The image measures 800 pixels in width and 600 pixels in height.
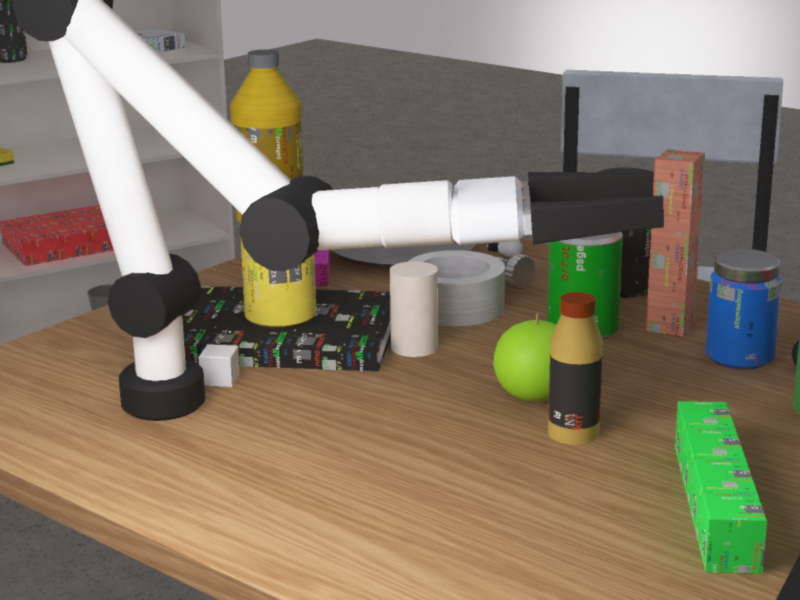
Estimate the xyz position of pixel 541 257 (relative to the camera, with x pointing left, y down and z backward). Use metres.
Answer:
(-0.170, -0.051, -1.733)

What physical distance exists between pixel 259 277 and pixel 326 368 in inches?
4.59

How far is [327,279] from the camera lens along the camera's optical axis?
1.647m

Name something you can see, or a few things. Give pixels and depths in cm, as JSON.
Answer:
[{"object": "cylinder", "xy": [414, 308], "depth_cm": 143.6}]

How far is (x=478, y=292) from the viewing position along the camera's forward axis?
4.993ft

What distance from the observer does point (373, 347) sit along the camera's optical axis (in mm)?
1424

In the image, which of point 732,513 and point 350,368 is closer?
point 732,513

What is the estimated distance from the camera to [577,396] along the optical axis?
1250 mm

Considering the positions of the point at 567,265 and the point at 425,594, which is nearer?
the point at 425,594

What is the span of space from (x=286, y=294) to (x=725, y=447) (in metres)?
0.496

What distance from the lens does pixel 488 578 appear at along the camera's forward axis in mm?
1064

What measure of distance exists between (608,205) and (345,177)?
4186 mm

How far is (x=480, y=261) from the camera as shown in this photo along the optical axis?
1.587m

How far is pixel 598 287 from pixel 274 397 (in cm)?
35.0

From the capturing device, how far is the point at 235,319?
149.9 cm

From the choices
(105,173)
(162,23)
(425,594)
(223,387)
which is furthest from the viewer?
(162,23)

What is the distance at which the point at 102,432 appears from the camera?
51.24 inches

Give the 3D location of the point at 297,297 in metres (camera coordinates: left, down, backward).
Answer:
(0.104, -0.003, -1.464)
